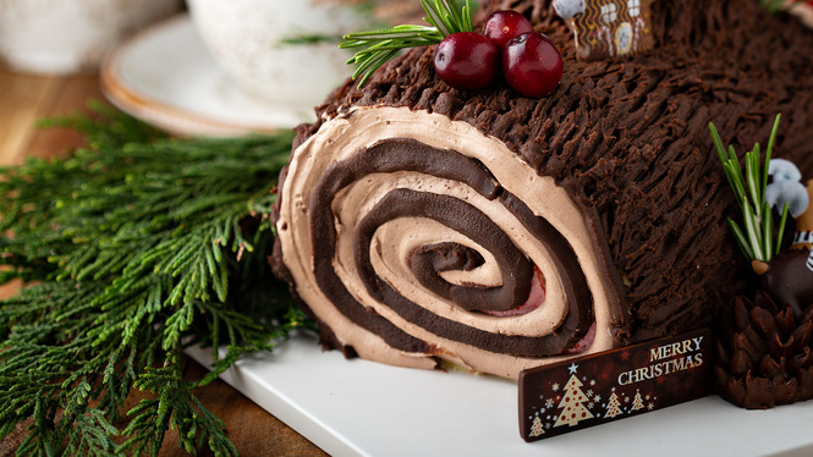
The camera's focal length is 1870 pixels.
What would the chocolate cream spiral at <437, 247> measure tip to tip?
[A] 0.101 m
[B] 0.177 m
A
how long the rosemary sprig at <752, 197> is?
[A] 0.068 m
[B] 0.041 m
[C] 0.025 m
B
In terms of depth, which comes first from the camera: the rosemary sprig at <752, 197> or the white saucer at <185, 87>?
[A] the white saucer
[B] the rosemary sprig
B
